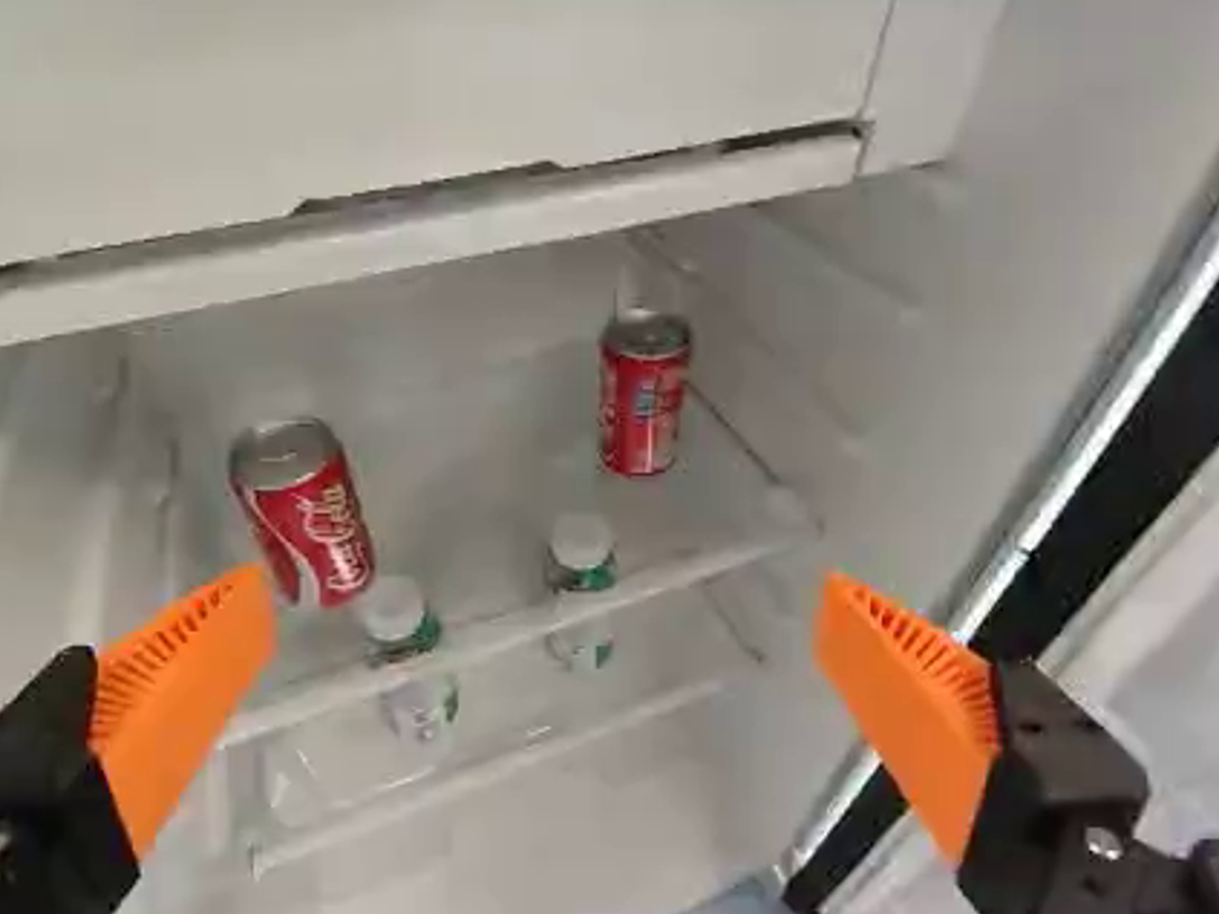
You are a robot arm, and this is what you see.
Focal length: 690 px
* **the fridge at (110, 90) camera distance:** 16.3 centimetres
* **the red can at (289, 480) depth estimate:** 34.1 centimetres
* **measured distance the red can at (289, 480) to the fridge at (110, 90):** 20.9 centimetres
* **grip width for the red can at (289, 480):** 5.2 centimetres
